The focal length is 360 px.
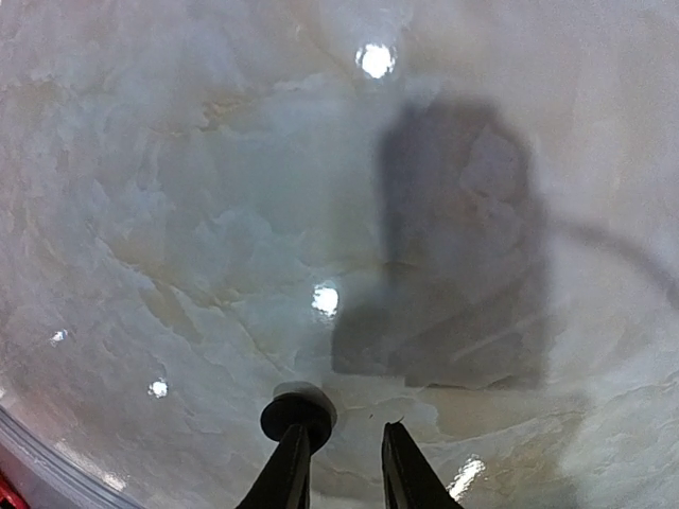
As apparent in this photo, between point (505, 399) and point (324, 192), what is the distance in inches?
3.45

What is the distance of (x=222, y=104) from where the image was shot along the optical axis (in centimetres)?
9.0

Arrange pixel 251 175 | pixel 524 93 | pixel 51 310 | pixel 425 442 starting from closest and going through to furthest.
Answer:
1. pixel 524 93
2. pixel 251 175
3. pixel 425 442
4. pixel 51 310

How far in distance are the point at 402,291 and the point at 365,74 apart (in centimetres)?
5.8

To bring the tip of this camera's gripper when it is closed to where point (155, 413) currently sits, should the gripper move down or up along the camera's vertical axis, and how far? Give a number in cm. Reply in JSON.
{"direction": "down", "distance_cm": 2.3}

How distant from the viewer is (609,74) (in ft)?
0.220

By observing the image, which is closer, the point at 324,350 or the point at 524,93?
the point at 524,93

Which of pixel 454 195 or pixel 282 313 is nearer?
pixel 454 195

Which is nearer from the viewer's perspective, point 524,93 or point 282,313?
point 524,93

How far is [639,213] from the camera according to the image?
3.03 inches

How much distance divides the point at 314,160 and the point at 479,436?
0.353 feet

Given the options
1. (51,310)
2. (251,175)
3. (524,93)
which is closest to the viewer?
(524,93)

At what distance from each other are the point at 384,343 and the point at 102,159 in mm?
112

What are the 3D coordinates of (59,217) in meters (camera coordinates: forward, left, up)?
(0.117, 0.115, 0.014)

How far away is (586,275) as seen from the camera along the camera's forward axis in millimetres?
86

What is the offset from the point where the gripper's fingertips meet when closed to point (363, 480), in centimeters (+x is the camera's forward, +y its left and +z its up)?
(3.8, -0.8, -4.3)

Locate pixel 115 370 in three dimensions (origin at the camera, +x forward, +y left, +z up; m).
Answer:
(0.140, 0.105, -0.055)

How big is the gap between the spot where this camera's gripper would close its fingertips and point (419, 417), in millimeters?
33

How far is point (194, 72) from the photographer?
88mm

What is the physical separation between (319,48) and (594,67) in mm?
71

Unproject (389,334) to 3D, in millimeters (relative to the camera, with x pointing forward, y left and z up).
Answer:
(104, -14, -24)

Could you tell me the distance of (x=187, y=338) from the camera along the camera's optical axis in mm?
121

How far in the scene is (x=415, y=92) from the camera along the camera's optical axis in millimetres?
80

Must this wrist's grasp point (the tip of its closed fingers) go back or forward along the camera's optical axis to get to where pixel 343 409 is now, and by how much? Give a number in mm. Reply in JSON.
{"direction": "forward", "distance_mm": 25}

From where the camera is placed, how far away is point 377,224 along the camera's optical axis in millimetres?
94

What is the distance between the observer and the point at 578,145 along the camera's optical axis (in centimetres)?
7.6
